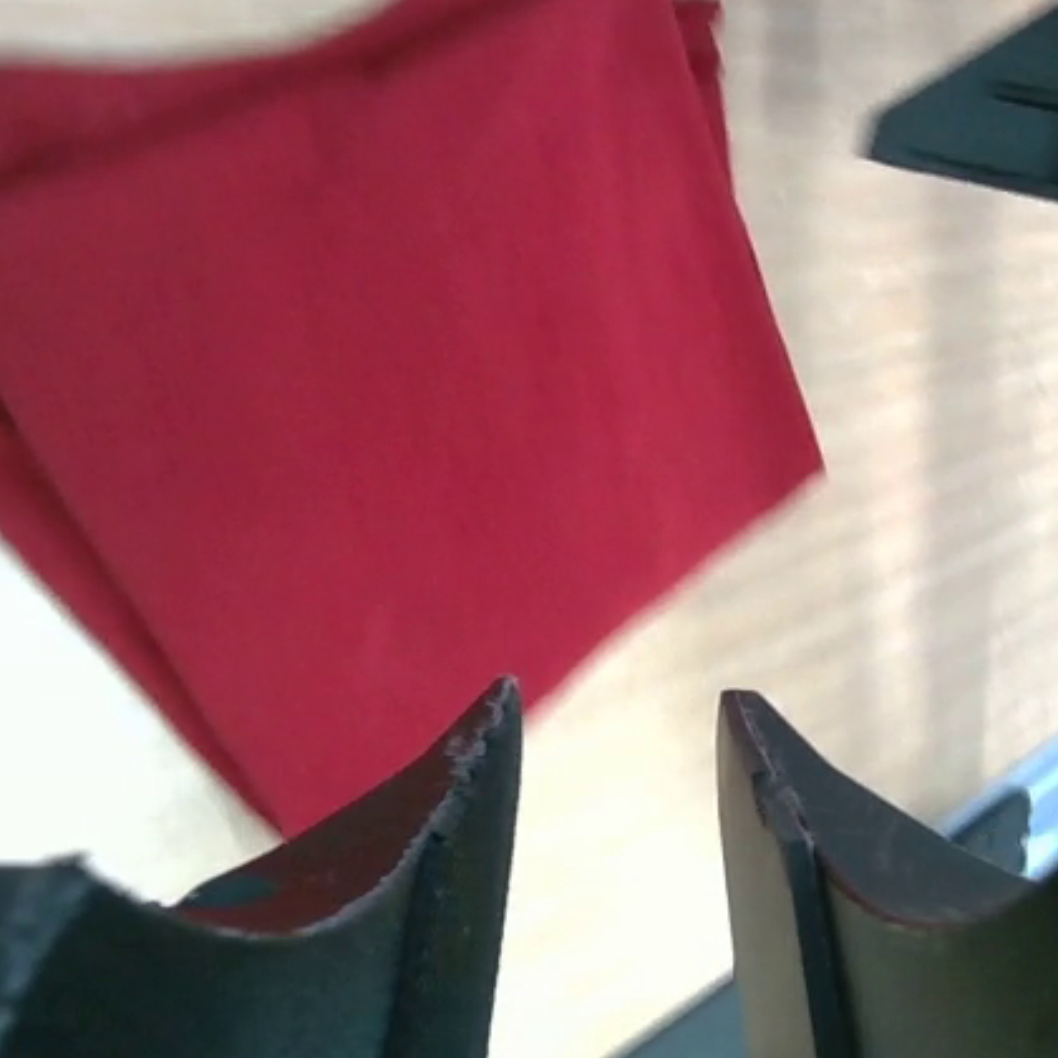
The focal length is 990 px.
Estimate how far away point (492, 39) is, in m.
0.298
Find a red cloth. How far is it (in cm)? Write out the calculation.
Location: (356, 361)
Endpoints: (182, 65), (631, 613)
Span in the image = √((631 − 182)² + (613 − 65)²) = 708 px
Physical span ≈ 22.8 cm
Distance from the camera = focal length × physical span ÷ span in the image = 990 × 22.8 ÷ 708 = 31.9 cm
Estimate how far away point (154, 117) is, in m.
0.254
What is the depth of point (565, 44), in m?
0.314
